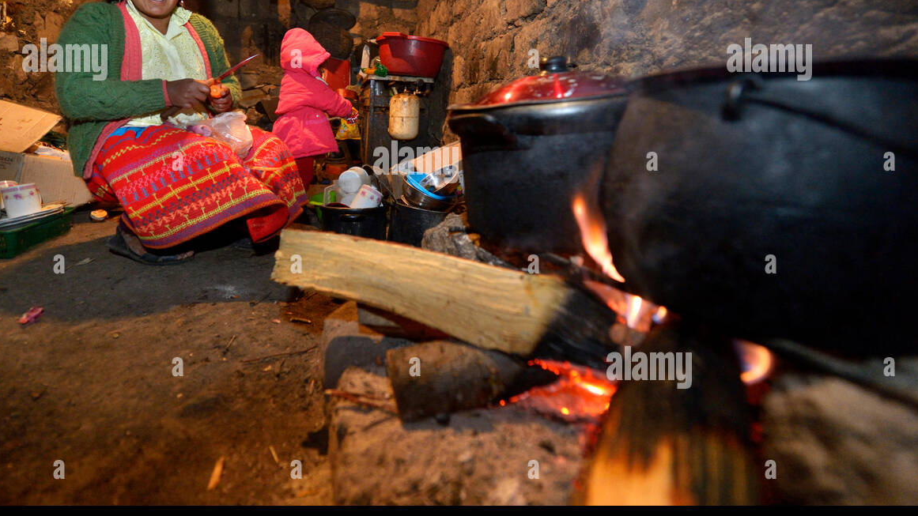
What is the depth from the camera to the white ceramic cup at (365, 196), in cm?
276.8
